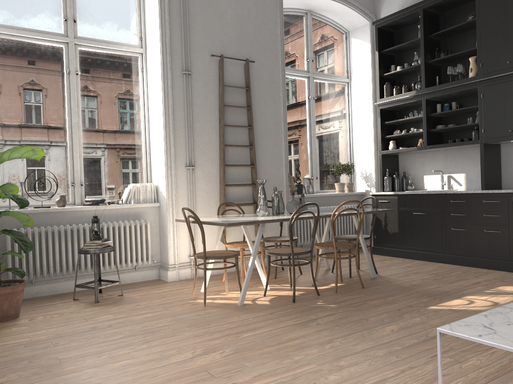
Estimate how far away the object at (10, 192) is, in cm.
468.9
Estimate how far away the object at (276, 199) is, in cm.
483.2
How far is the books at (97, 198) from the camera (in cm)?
514.6
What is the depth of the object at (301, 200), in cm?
501.4
